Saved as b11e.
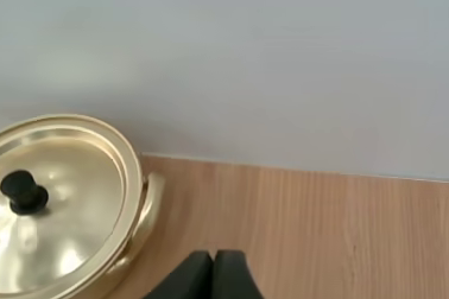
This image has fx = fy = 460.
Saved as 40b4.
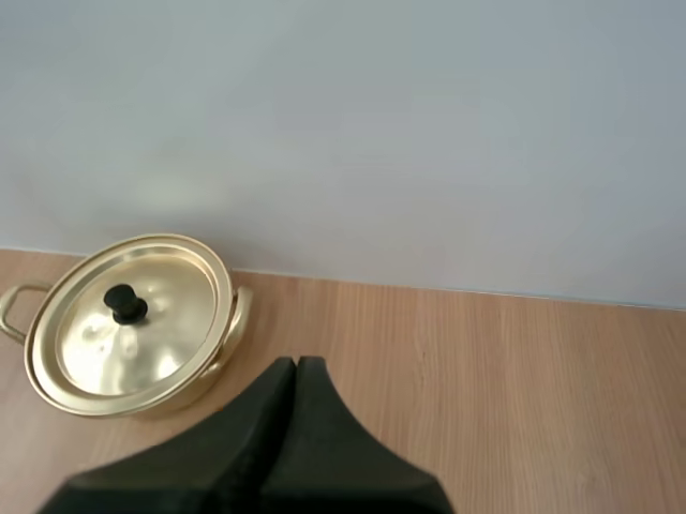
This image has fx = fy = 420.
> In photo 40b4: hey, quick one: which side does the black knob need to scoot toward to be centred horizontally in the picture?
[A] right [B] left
[A] right
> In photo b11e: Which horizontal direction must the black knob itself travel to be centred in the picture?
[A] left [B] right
[B] right
